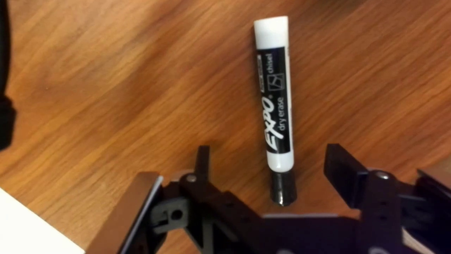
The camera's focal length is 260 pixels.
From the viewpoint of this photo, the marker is 14.1 cm away.
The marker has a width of 1.6 cm.
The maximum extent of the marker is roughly 11.2 cm.
